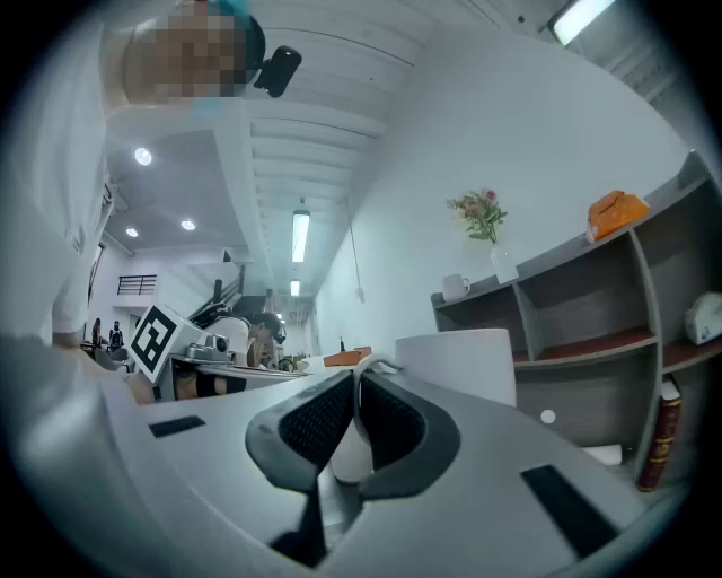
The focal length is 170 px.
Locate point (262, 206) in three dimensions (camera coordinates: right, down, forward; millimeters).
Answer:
(-1420, -1169, 2142)

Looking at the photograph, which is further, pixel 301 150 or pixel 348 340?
pixel 348 340

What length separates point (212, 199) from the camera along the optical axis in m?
2.073

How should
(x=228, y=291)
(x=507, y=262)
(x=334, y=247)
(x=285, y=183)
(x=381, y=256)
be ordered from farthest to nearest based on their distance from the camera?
(x=228, y=291) > (x=334, y=247) > (x=285, y=183) > (x=381, y=256) > (x=507, y=262)

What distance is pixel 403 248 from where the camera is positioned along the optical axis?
1.064 m

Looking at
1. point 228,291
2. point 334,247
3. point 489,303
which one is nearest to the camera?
point 489,303

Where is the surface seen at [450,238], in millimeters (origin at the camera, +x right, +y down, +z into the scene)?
(412, -218, 710)

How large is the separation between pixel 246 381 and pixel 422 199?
3.435 feet

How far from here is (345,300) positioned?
91.43 inches

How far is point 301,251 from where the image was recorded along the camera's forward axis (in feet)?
9.045

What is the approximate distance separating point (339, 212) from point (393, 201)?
4.805 feet

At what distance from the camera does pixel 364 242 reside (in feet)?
5.473

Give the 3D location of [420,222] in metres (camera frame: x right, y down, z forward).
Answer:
(0.339, -0.360, 0.902)

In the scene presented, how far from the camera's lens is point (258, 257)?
3202 mm

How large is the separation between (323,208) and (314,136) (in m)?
1.086

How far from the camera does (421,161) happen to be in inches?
33.07

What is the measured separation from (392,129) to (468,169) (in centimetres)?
96.3

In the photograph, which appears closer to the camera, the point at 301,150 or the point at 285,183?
the point at 301,150

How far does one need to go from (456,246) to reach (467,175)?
31.7cm

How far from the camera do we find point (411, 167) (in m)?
0.934

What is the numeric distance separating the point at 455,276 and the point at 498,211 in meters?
0.266

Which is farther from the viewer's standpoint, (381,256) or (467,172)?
(381,256)

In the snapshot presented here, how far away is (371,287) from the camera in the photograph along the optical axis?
1542mm
